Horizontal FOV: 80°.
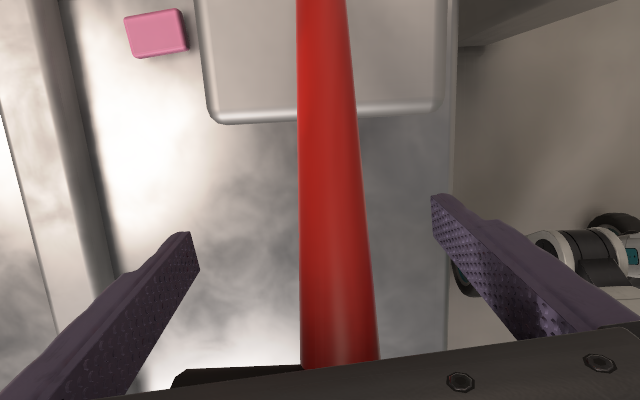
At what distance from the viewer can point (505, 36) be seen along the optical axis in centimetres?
85.3

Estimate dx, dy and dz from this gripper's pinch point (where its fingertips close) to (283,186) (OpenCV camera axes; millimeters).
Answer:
(-34, -32, 185)

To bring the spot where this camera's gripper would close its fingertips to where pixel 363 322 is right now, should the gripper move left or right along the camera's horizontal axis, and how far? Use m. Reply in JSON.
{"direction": "right", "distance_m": 0.017}

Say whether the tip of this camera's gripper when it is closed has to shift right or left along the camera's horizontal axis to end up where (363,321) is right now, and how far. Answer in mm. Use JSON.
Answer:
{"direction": "right", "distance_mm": 17}

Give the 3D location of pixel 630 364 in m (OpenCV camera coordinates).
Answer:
(0.053, 0.028, 0.065)

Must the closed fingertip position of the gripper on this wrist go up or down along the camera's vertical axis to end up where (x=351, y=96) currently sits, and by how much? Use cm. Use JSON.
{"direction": "up", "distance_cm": 6.2}

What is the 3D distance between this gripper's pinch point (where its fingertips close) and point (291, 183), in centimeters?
18.9

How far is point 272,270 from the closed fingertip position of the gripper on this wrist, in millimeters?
222

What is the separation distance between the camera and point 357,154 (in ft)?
0.488

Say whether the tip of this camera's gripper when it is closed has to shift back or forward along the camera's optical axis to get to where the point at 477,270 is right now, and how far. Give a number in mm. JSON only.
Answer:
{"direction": "back", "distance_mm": 58}

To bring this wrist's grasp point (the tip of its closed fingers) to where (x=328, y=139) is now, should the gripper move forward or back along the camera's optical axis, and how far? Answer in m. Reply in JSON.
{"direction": "back", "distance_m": 0.063}

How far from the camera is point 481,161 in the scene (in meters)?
1.087

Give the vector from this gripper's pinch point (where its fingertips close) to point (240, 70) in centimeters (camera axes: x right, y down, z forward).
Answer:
(-4.6, -10.0, 3.3)

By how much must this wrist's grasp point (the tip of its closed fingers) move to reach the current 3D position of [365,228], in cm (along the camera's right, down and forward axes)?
(2.0, -0.8, -7.1)

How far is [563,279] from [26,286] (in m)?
0.509

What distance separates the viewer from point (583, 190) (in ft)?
3.628

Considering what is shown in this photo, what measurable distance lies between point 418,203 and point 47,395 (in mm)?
348

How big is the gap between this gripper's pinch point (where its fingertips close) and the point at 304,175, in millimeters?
69

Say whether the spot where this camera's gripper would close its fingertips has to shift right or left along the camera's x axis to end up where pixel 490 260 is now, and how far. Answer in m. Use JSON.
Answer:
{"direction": "right", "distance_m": 0.064}

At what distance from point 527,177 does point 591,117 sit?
0.747ft
